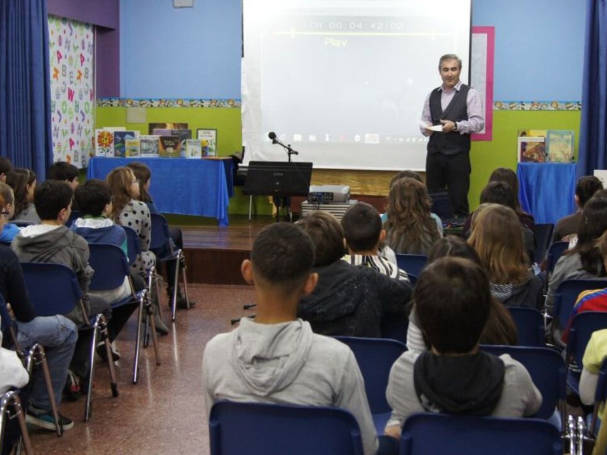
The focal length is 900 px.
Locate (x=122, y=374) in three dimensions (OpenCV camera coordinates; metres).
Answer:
(-0.95, 0.78, 4.78)

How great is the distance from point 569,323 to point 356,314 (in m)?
0.81

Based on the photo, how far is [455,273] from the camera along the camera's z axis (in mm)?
2050

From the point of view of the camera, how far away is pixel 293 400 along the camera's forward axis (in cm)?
210

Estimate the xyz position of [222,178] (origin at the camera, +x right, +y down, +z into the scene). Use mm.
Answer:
(-759, -460, 8455)

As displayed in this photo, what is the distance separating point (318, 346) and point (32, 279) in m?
2.10

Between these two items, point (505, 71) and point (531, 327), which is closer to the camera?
point (531, 327)

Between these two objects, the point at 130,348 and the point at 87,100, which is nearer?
the point at 130,348

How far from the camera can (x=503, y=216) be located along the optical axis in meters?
3.41

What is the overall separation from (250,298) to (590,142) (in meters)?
3.51

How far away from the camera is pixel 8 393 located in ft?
9.87

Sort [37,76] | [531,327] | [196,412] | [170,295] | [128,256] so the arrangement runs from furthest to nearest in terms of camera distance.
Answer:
1. [37,76]
2. [170,295]
3. [128,256]
4. [196,412]
5. [531,327]

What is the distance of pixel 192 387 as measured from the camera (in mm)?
4536

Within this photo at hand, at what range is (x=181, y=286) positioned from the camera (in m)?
6.92

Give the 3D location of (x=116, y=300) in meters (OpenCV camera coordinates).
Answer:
(-0.95, 0.37, 4.59)

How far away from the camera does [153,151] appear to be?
28.5ft

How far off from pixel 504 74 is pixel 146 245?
4733 millimetres

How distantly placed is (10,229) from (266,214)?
501cm

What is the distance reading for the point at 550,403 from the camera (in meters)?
2.70

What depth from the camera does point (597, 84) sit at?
7963mm

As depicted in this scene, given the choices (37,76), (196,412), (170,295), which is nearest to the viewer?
(196,412)

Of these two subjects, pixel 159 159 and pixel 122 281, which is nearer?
pixel 122 281

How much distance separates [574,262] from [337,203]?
3.97 m
